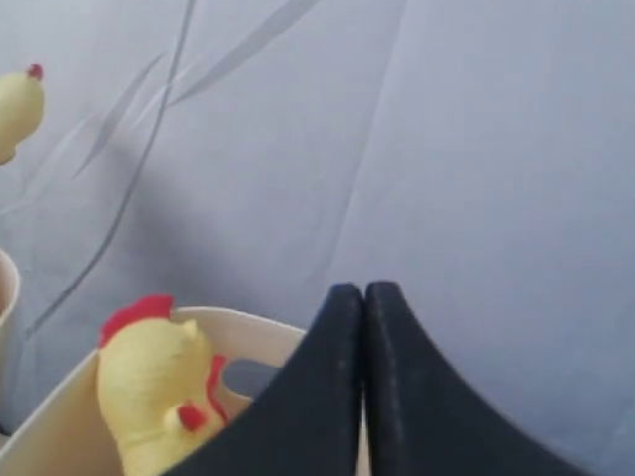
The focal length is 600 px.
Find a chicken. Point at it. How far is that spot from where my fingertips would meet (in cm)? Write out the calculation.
Where the fingertips would meet: pixel (360, 326), depth ≈ 12.0 cm
Chicken: pixel (159, 368), depth ≈ 27.2 cm
Ahead = object depth - fingertip depth = 27.2 - 12.0 = 15.2 cm
Right of the fingertips ≈ -9.0 cm
Down from the fingertips ≈ 5.9 cm
Distance = √(ahead² + right² + down²) = √(15.2² + (-9.0)² + 5.9²) = 18.6 cm
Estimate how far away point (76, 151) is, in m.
0.475
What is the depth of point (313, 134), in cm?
42.5
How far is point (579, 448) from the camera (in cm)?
48.1
